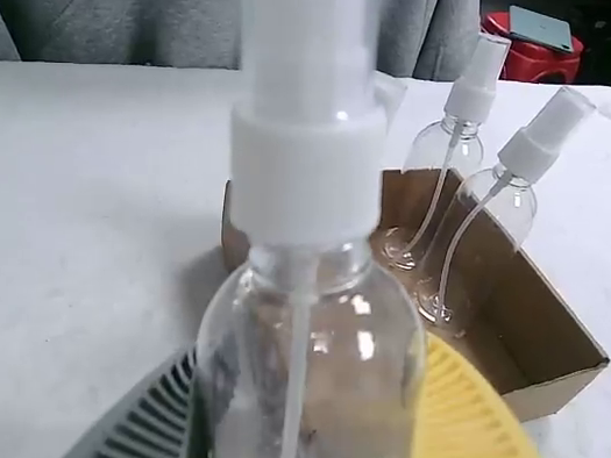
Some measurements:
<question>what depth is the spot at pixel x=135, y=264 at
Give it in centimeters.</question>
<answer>32.3 centimeters</answer>
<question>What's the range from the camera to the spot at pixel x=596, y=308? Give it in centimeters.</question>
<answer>35.2 centimeters</answer>
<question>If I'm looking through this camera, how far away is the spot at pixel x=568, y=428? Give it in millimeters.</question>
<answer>286 millimeters</answer>
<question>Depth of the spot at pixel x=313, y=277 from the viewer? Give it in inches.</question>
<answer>3.1 inches</answer>
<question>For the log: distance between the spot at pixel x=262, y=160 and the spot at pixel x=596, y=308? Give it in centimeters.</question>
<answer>35.0 centimeters</answer>
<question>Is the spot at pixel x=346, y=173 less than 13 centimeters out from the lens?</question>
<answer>yes</answer>
